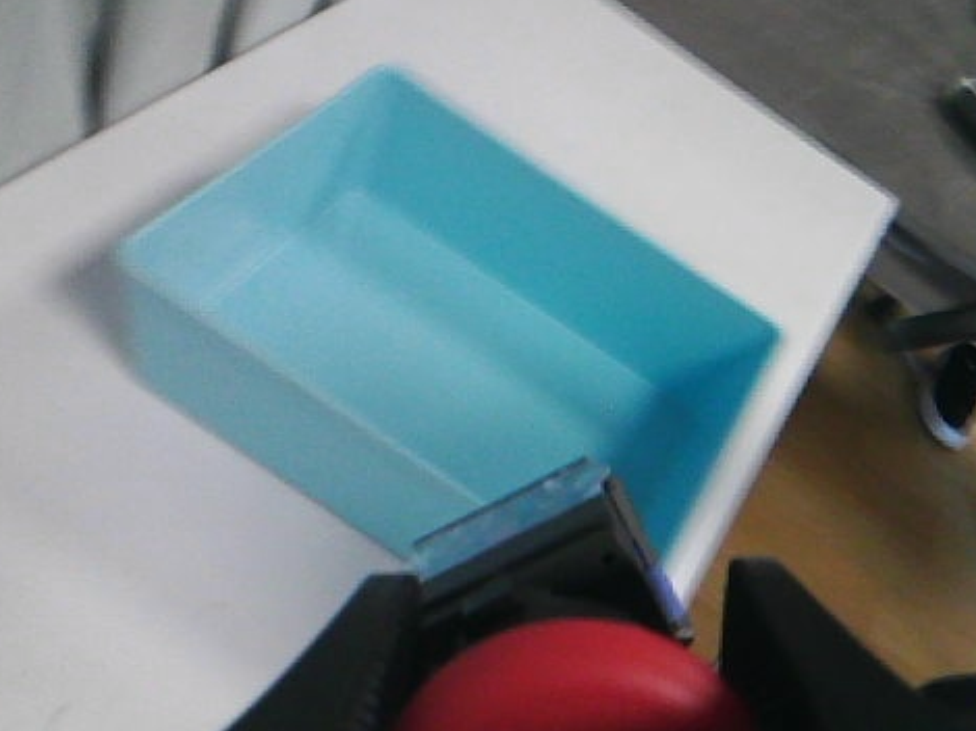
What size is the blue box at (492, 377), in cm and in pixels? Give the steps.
Physical span: about 30.7 cm
Edge pixels: (208, 184), (689, 511)
Apparent span = sqrt((689 - 208)^2 + (511 - 184)^2) = 582 px
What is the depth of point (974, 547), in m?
1.802
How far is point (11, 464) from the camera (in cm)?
52.1
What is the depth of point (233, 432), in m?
0.558
